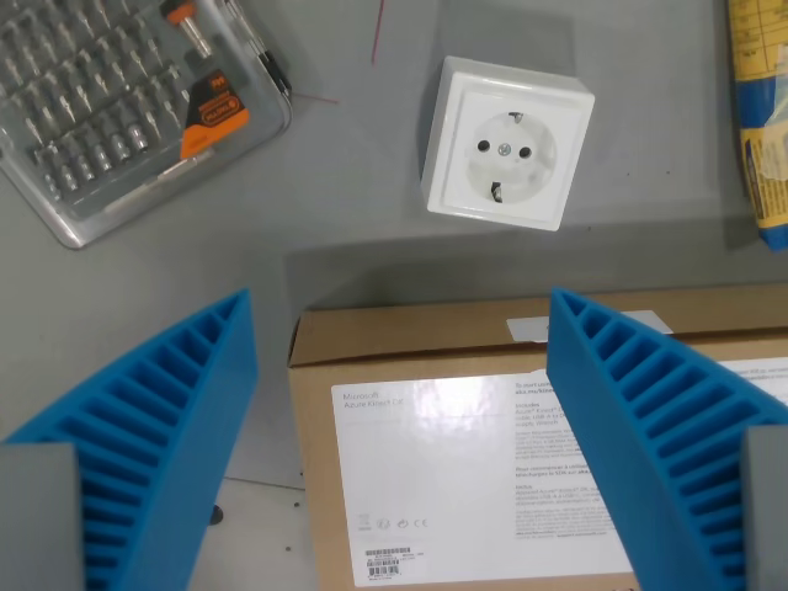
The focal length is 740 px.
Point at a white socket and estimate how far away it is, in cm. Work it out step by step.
Position in the image: (510, 126)
Edges: (431, 132), (578, 158)
Span in pixels = √((578 − 431)² + (158 − 132)²) = 149 px
Real span ≈ 6.5 cm
Depth = focal length × real span / span in pixels = 740 × 6.5 / 149 = 32.3 cm
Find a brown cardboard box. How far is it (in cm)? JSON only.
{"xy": [729, 323], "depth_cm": 35.3}
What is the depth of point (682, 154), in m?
0.369
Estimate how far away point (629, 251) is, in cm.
39.1
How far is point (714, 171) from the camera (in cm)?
37.3
